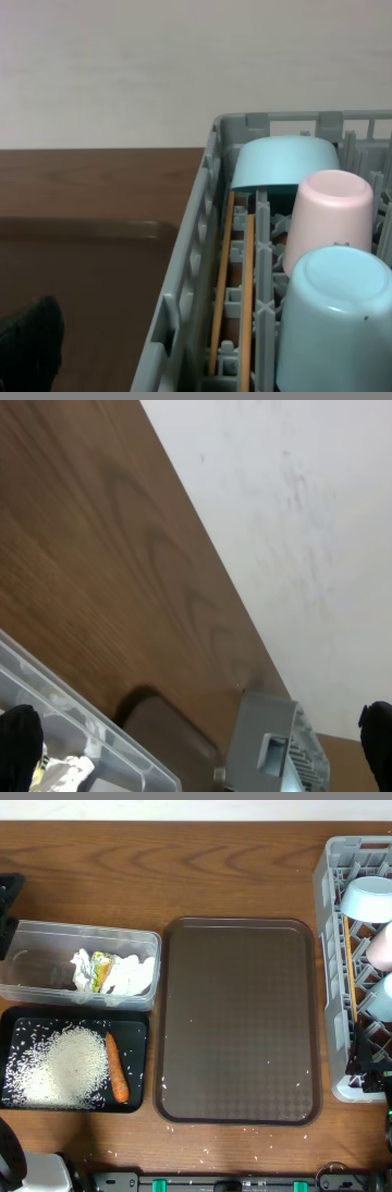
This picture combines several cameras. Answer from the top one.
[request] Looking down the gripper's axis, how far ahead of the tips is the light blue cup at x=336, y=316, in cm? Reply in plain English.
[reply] In the pointing direction, the distance still to close between the jaws and the light blue cup at x=336, y=316 is 6.2cm.
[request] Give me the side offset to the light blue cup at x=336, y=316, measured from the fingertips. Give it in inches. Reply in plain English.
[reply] To be in line with the light blue cup at x=336, y=316, the fingertips should slide 2.1in to the right.
